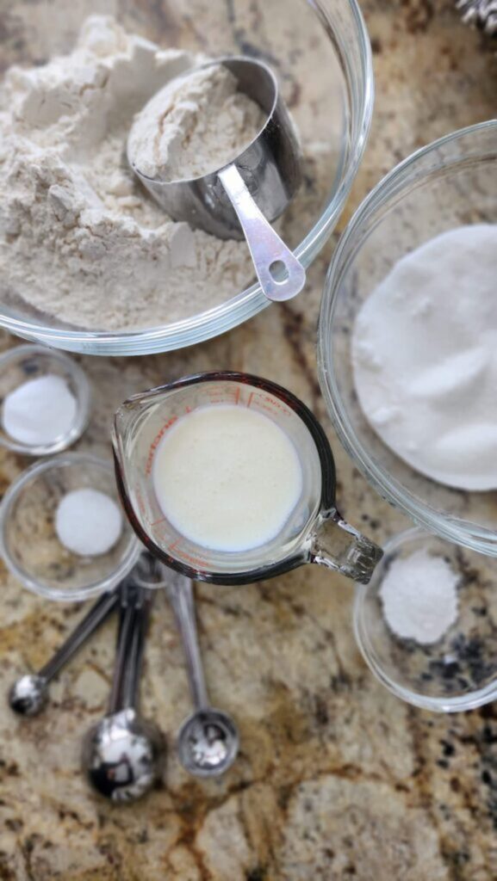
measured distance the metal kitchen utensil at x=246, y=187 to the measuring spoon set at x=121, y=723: 277 millimeters.
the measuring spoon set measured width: 106 millimeters.
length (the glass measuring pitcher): 140 millimeters.
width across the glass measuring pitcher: 98 millimeters.
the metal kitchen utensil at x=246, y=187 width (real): 72 millimeters.
